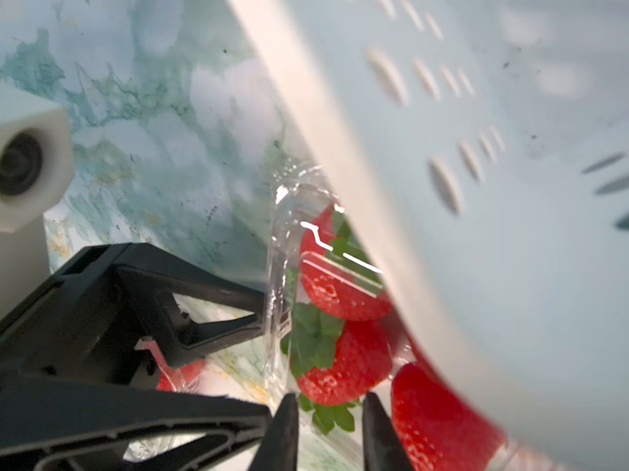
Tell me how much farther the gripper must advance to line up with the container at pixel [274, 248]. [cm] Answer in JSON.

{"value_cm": 6.8}

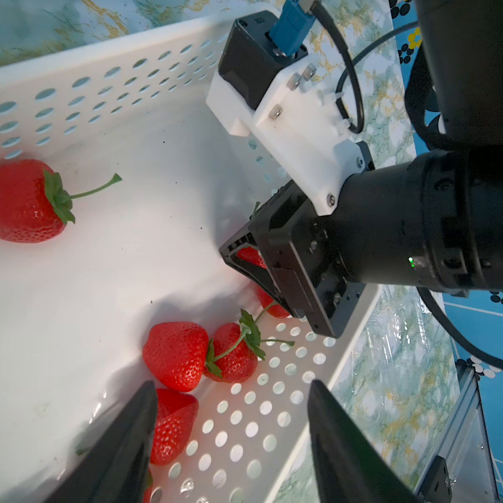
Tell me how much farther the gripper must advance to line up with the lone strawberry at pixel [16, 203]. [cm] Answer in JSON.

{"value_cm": 6.6}

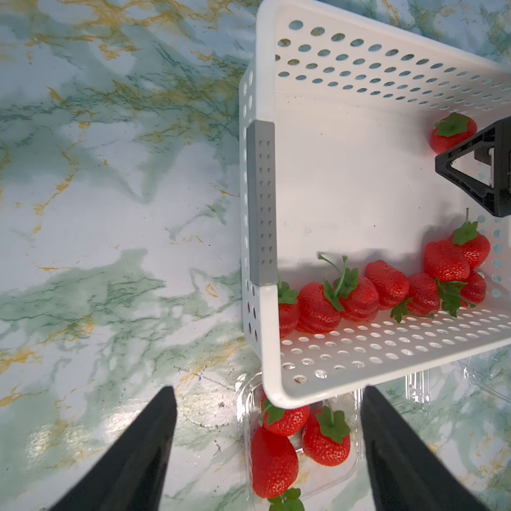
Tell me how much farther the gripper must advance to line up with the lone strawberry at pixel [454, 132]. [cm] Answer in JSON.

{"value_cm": 23.3}

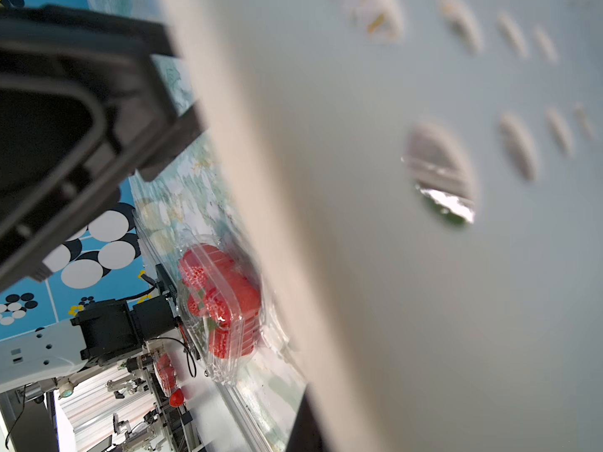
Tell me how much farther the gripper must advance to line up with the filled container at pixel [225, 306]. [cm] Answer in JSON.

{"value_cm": 10.2}

